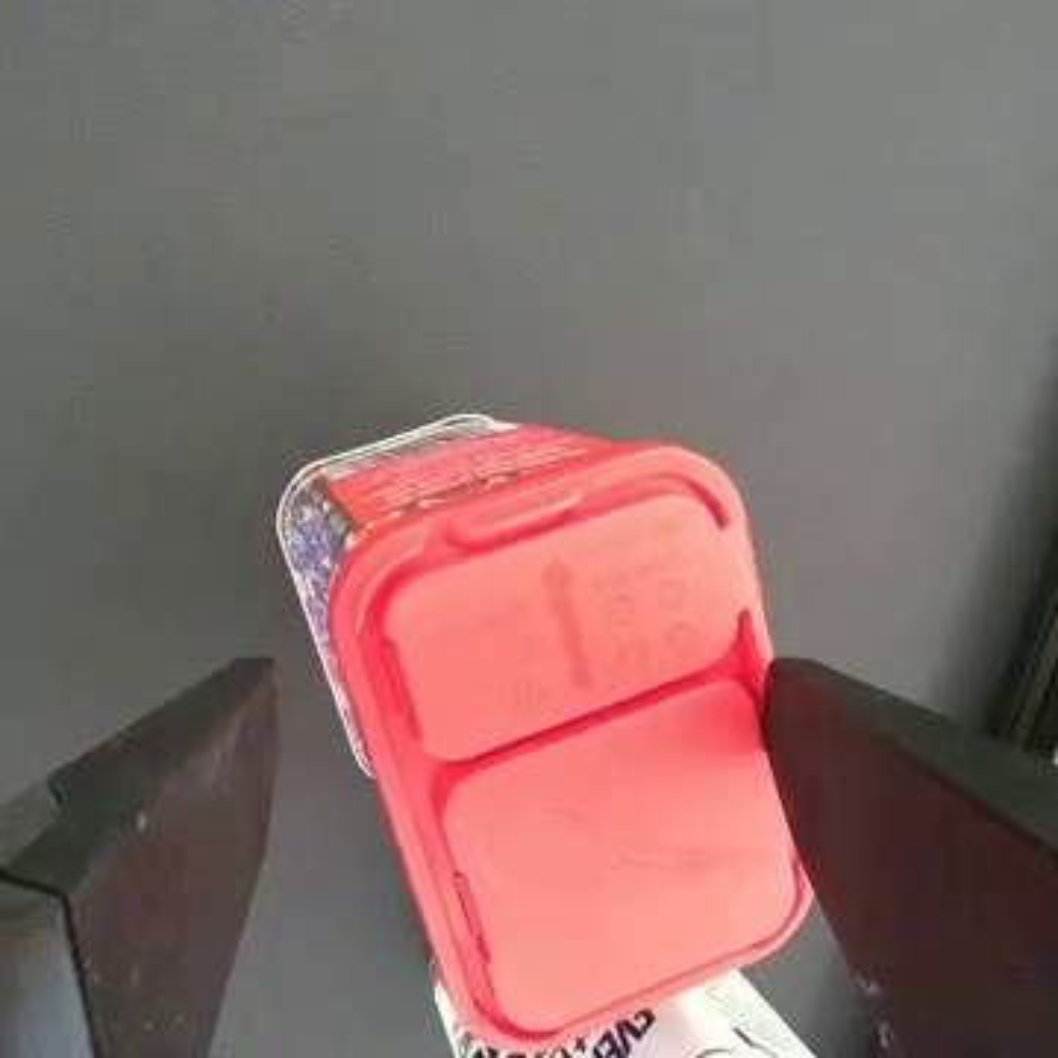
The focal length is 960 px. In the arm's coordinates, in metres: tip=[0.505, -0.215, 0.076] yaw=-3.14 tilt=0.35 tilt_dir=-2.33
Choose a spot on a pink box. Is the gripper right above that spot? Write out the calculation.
Pink box: pixel (556, 721)
Where the gripper would land: (520, 696)
Offset right in the image ≈ 0.002 m
Offset up in the image ≈ -0.001 m
Image right, in the arm's axes = (cos(yaw), sin(yaw)) = (cos(-3.14), sin(-3.14)) = (-1.000, -0.002)
Image up, in the arm's axes = (-sin(yaw), cos(yaw)) = (0.002, -1.000)
Move = offset right × image right + offset up × image up = 0.002 × (-1.000, -0.002) + (-0.001) × (0.002, -1.000) = (-0.002, 0.001) m
Goal = tip + move = (0.505, -0.215) + (-0.002, 0.001) = (0.503, -0.214) m
Length of the move = √((-0.002)² + 0.001²) = 0.002 m
Lined up (within 0.02 m)? 0.002 < 0.02, so yes
